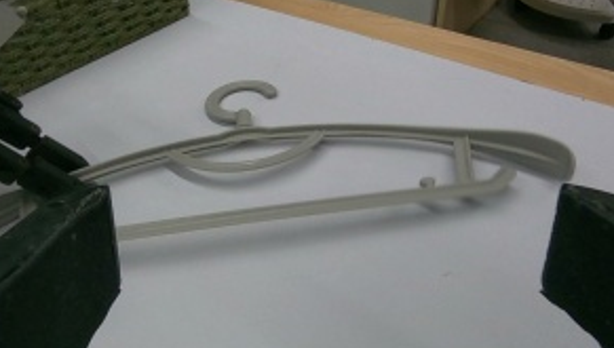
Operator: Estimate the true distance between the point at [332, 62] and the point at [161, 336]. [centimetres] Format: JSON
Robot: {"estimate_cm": 29.7}
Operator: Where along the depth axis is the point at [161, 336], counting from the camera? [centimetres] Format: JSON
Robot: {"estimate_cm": 23.9}
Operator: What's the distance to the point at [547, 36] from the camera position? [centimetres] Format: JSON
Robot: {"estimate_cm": 165.9}
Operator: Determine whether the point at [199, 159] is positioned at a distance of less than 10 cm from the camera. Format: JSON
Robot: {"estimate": false}
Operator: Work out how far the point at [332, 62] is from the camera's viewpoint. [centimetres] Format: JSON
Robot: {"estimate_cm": 44.1}
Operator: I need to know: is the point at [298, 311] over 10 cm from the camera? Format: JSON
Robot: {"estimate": true}
